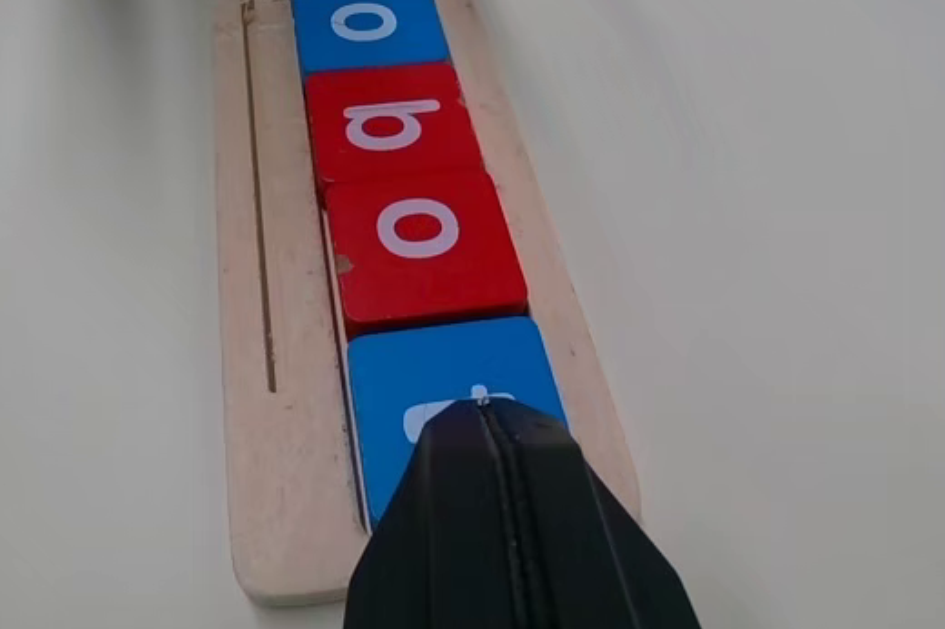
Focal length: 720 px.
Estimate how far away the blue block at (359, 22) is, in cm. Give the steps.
Real span: about 3.3 cm
Edge pixels: (294, 29), (437, 15)
Apparent span = sqrt((437 - 294)^2 + (29 - 15)^2) = 144 px
Depth = focal length * real span / apparent span = 720 * 3.3 / 144 = 16.5 cm
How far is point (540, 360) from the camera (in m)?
0.118
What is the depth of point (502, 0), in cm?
18.4
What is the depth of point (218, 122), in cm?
15.4
